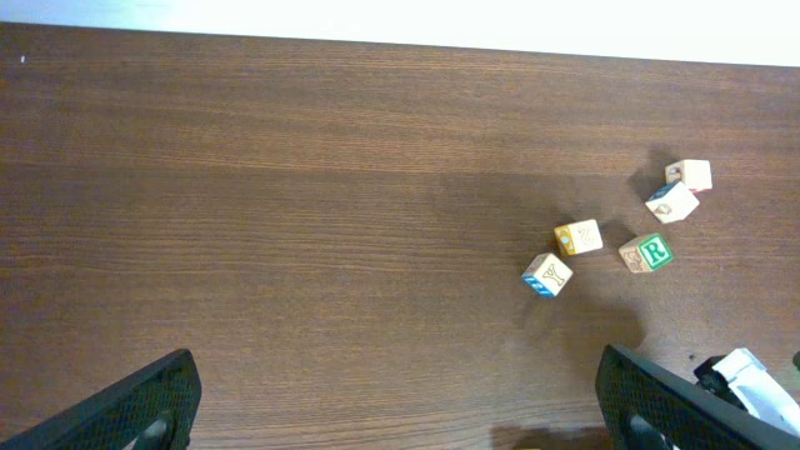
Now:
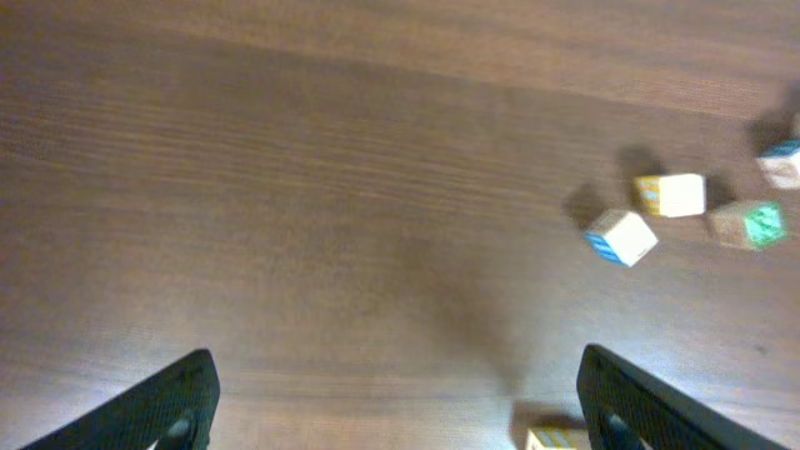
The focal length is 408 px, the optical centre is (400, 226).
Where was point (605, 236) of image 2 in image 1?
[535, 276]
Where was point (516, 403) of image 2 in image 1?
[493, 431]
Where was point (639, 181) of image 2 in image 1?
[555, 231]
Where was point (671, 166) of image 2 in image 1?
[578, 217]
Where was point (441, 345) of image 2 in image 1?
[420, 385]
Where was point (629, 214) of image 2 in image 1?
[549, 256]
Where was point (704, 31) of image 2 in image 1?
[580, 119]
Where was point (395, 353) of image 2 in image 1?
[382, 396]
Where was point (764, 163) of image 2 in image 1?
[647, 206]
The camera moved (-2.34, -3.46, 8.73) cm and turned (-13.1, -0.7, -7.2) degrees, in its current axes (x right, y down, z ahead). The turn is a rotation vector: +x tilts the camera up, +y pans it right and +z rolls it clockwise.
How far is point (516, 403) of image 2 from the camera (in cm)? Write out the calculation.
Same point in image 1: (493, 431)
Lens distortion: small
Without the rotation = (493, 431) rotated by (13.1, 0.7, 7.2) degrees = (472, 334)
Shift in y = 334 - 403 = -69 px
Pixels from centre = 334 - 226 = 108 px
Depth = (focal length · move down - pixels from centre · move ahead) / shift = (408 · (-3.46) - 108 · 8.73) / (-69) = (-1411.68 - 942.84) / (-69) = -2354.52 / (-69) = 34.1 cm
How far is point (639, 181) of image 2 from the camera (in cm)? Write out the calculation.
Same point in image 1: (555, 231)
Lens distortion: small
Without the rotation = (555, 231) rotated by (13.1, 0.7, 7.2) degrees = (568, 157)
Shift in x = 568 - 639 = -71 px
Pixels from centre = 568 - 400 = 168 px
Depth = (focal length · move right - pixels from centre · move ahead) / shift = (408 · (-2.34) - 168 · 8.73) / (-71) = (-954.72 - 1466.64) / (-71) = -2421.36 / (-71) = 34.1 cm
